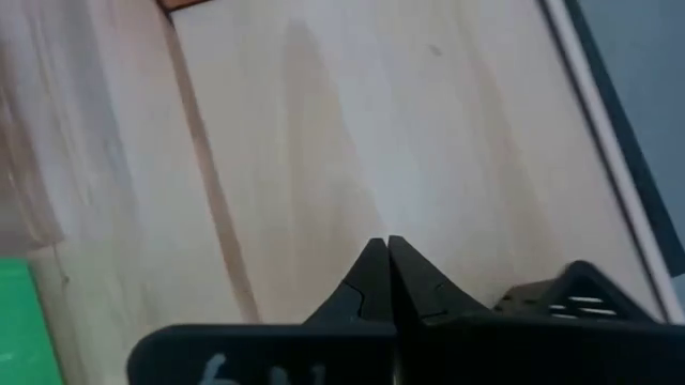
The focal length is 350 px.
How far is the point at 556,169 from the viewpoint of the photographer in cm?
17.9

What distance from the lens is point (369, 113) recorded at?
17.7cm

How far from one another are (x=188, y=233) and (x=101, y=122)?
92mm

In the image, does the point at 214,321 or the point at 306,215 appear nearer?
the point at 306,215

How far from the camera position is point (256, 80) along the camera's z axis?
17.7 centimetres

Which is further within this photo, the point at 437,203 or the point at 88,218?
the point at 88,218

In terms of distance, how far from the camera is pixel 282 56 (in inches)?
7.04

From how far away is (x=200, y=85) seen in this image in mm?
176

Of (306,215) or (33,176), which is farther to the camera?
(33,176)

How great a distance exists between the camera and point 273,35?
18.0 cm

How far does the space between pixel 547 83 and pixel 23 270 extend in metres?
0.32

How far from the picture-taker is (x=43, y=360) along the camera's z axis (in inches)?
7.84

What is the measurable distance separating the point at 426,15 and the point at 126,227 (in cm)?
21.5

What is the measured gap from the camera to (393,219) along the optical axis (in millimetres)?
174

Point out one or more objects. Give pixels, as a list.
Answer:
- black basket (566, 294)

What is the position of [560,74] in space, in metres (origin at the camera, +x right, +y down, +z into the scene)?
(0.114, -0.064, 0.182)

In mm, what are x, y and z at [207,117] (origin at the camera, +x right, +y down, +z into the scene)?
(-71, -39, 175)

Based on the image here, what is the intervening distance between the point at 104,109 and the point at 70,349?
14.8 centimetres
